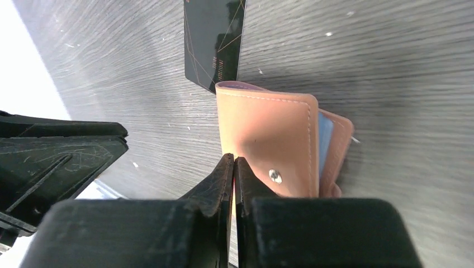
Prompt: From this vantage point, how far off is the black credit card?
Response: Approx. 0.151 metres.

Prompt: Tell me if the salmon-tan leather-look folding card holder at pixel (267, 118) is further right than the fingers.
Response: Yes.

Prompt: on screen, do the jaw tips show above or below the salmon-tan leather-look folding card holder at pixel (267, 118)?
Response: Below.

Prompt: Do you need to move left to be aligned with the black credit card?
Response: Yes.

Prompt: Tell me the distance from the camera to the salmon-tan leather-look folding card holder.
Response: Approx. 0.126 metres.

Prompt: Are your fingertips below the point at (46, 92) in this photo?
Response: Yes.

